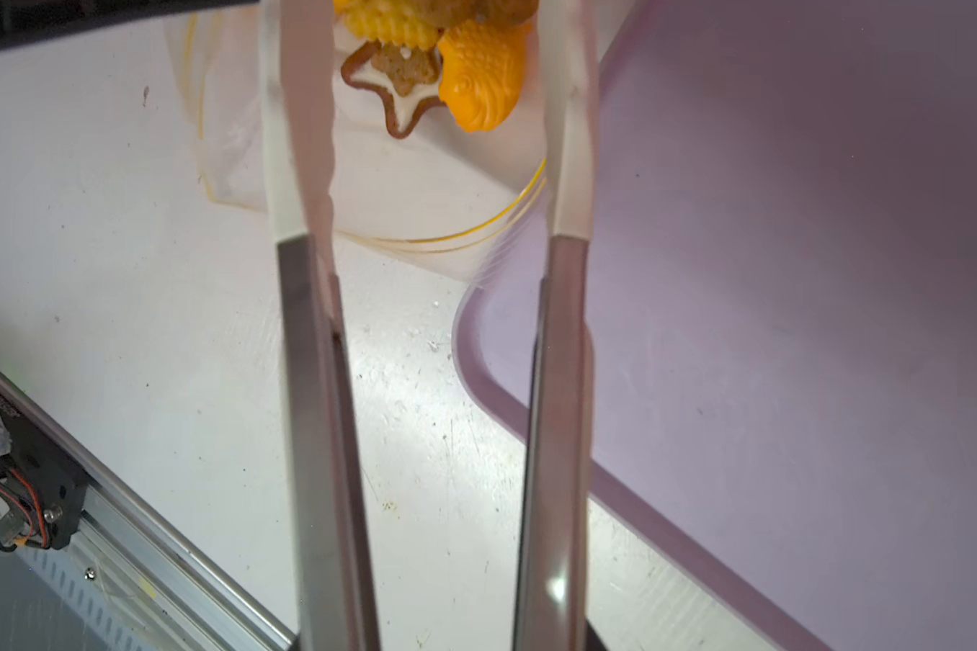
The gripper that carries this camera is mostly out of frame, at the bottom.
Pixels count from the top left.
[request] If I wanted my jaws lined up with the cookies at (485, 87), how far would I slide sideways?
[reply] Estimate: 11 millimeters to the right.
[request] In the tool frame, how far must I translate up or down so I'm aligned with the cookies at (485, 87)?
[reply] Move 88 millimeters up.
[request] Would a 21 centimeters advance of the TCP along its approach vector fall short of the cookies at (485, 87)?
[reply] no
